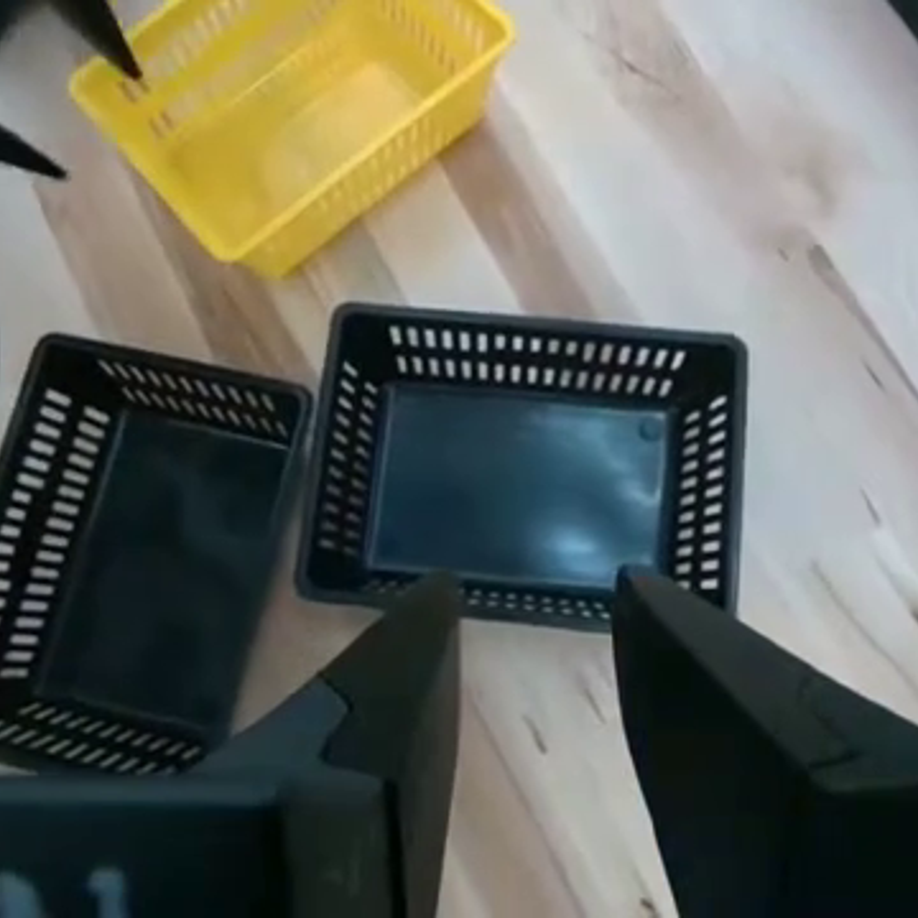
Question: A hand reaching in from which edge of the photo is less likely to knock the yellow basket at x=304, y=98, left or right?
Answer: right

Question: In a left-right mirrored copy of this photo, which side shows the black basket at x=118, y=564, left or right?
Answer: right

